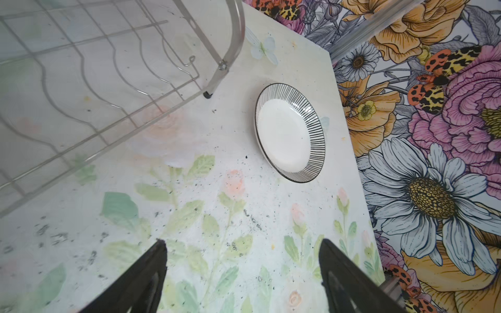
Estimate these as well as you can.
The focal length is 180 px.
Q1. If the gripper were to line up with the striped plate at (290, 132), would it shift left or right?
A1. right

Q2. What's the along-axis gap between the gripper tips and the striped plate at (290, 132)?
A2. about 32.4 cm

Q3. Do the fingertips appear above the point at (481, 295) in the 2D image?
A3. yes

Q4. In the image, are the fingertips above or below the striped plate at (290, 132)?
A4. below

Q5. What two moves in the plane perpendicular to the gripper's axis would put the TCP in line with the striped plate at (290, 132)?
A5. right: 10.6 cm and down: 6.0 cm

